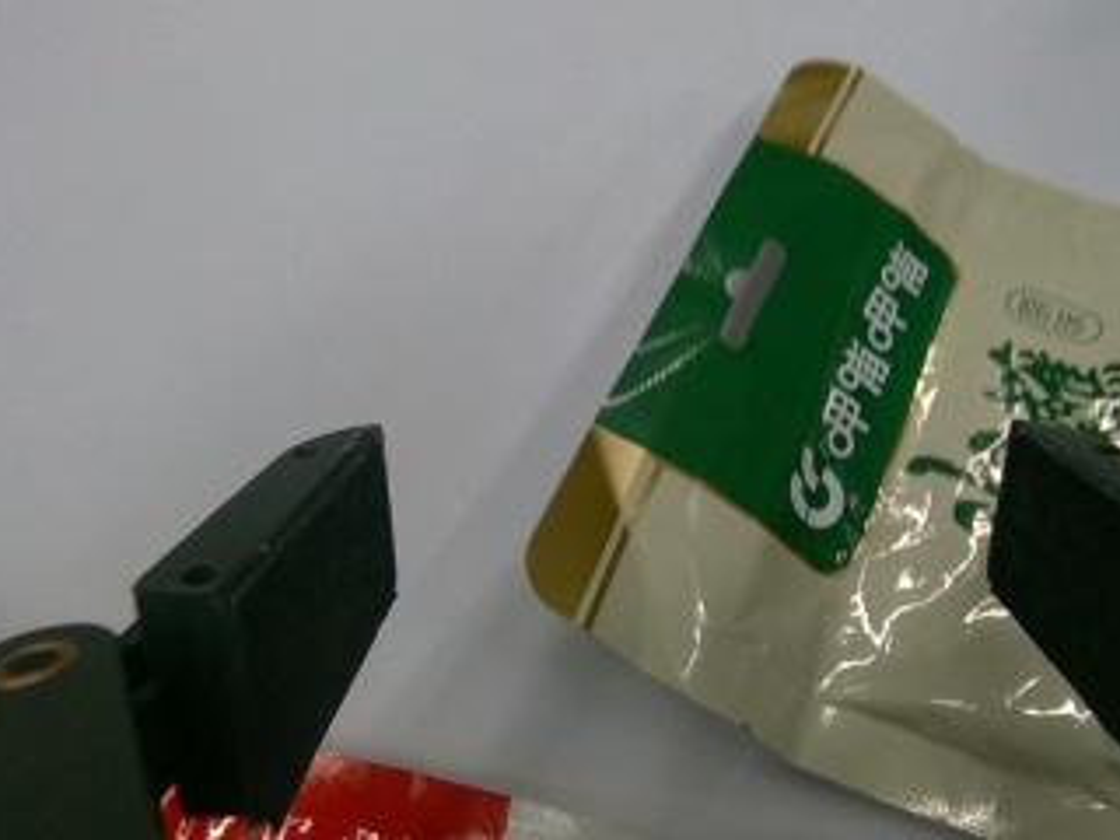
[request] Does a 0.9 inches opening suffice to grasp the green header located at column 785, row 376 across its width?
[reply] no
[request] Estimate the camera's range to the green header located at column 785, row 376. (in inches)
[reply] about 5.0 inches
